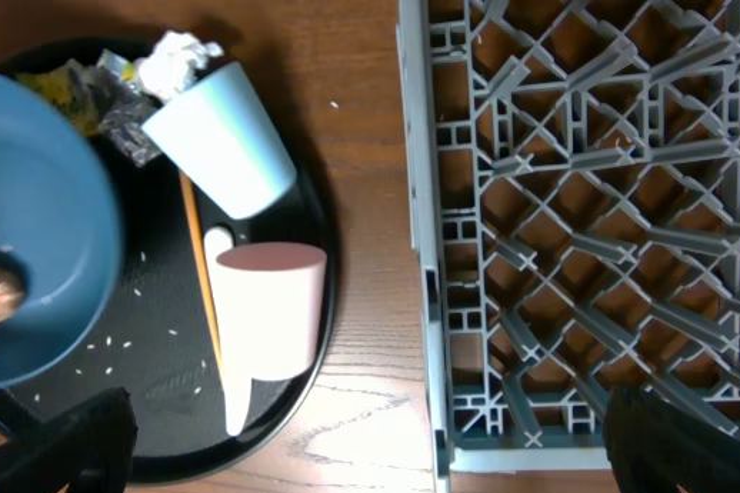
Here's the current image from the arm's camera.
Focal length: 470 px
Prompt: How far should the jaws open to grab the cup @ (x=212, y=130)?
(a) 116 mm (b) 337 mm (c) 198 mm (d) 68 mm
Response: d

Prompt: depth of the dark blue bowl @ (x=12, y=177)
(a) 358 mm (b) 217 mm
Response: a

